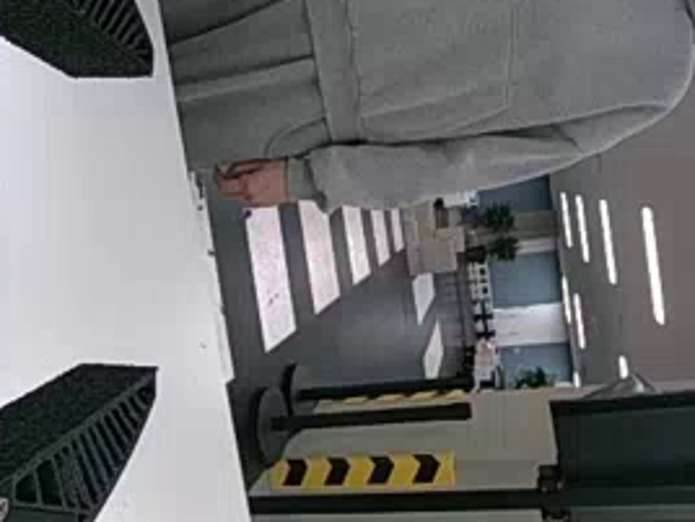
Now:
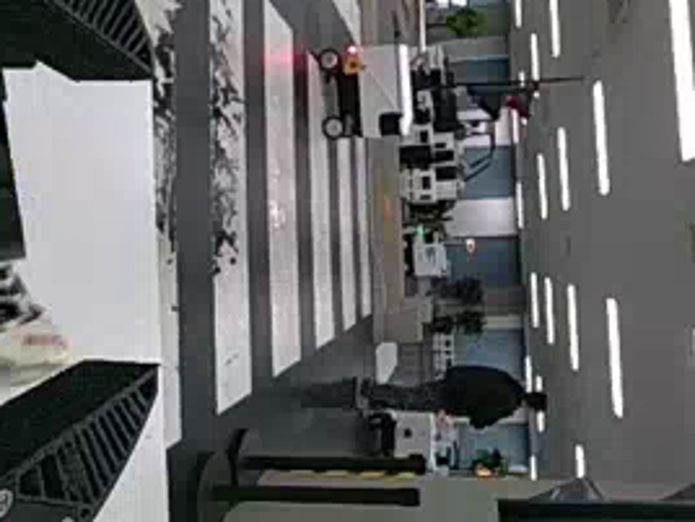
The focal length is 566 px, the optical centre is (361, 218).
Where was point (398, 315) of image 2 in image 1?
[431, 247]
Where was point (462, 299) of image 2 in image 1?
[494, 227]
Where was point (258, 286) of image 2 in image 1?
[290, 230]
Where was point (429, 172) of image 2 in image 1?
hidden
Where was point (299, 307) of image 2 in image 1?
[333, 246]
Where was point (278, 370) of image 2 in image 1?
[320, 307]
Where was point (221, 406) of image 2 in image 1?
[269, 344]
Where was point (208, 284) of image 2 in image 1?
[241, 228]
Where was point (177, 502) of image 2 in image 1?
[239, 435]
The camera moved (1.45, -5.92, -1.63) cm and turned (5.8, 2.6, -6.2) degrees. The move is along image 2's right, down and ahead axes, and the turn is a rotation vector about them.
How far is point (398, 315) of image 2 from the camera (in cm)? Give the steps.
In image 1: (431, 247)
Lens distortion: small
Without the rotation = (431, 247) rotated by (-5.8, -2.6, 6.2) degrees = (399, 311)
Parallax in y = 311 - 315 = -4 px, too small to triangulate
Depth by eye ~ 679.8 cm
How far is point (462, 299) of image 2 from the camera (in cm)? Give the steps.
In image 1: (494, 227)
Lens distortion: small
Without the rotation = (494, 227) rotated by (-5.8, -2.6, 6.2) degrees = (463, 297)
Parallax in y = 297 - 299 = -2 px, too small to triangulate
Depth by eye ~ 1277.9 cm
